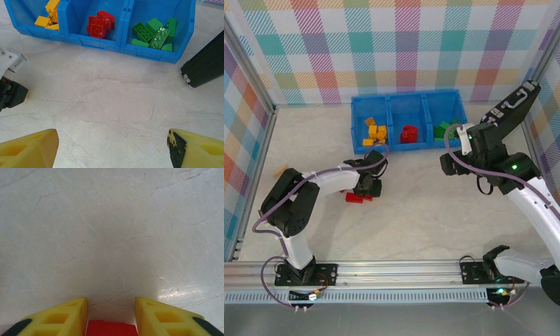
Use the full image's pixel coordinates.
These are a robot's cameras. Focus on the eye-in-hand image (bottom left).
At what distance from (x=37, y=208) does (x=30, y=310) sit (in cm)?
6.9

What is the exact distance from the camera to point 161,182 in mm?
81

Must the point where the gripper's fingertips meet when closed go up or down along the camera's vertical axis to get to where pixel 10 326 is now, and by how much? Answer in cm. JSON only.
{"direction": "down", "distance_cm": 1.7}

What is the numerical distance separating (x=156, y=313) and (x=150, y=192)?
0.223 feet

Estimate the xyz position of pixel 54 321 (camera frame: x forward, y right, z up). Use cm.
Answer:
(7.2, -2.9, -3.7)

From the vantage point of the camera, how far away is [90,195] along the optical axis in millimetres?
82

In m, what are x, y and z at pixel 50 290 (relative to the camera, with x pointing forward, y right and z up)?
(0.092, -0.040, -0.026)

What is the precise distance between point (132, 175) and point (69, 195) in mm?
39

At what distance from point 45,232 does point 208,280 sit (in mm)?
111

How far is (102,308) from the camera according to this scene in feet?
0.310

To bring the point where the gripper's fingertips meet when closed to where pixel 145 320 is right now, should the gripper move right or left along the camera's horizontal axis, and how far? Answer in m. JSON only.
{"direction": "right", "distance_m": 0.017}

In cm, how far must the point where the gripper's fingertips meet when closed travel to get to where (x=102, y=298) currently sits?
0.7

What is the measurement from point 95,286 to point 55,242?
0.038 metres

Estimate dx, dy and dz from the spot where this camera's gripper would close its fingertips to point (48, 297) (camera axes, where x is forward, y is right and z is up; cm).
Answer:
(0.0, -4.2, 0.4)

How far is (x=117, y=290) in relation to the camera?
0.092 meters

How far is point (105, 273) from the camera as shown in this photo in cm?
9.0

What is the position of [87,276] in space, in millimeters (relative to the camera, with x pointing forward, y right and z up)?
(90, -14, -15)

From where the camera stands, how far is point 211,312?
9.6cm

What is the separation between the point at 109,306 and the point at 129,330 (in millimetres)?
21

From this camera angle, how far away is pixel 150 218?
3.32 inches

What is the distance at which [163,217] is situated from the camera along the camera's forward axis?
0.084m

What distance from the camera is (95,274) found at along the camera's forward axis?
9.0 cm
